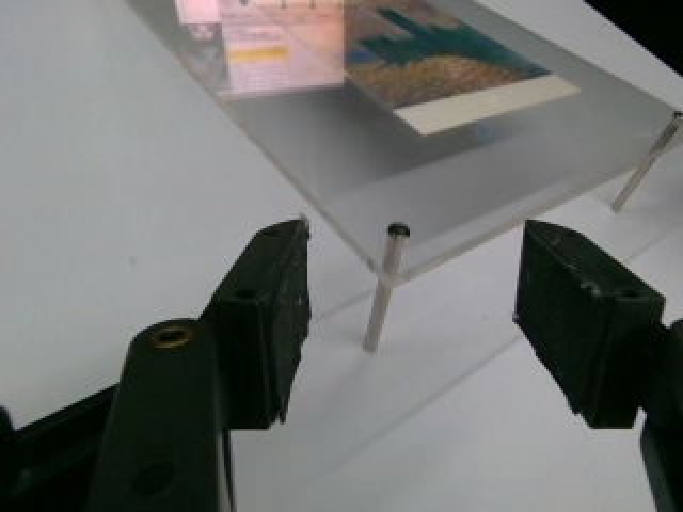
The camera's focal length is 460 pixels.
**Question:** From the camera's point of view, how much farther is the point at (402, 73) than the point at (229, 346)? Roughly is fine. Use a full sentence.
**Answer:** From the viewpoint, the point at (402, 73) is farther than the point at (229, 346) by approximately 17 centimetres.

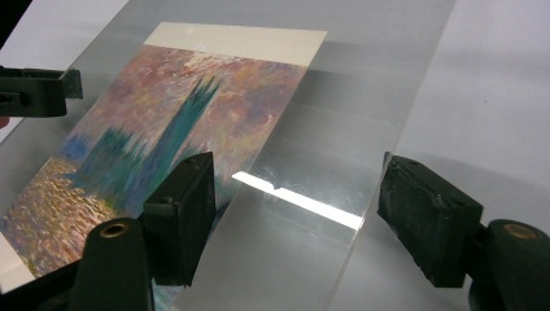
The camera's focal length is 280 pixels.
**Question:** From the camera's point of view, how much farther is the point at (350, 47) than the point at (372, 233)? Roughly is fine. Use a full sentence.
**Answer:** From the viewpoint, the point at (350, 47) is farther than the point at (372, 233) by approximately 3 centimetres.

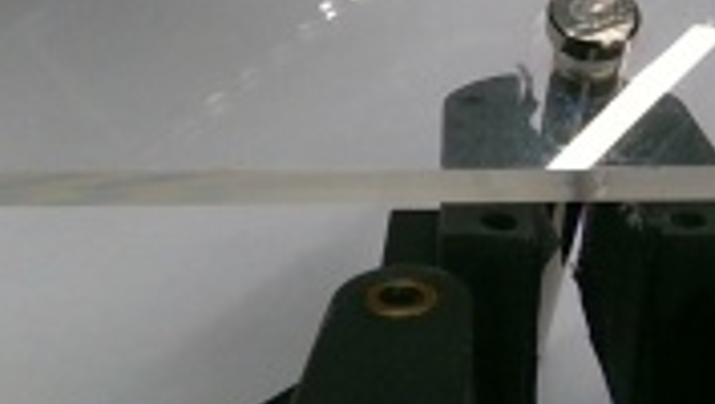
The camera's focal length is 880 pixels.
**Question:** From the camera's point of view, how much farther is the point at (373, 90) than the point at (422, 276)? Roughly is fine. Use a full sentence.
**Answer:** From the viewpoint, the point at (373, 90) is farther than the point at (422, 276) by approximately 7 centimetres.

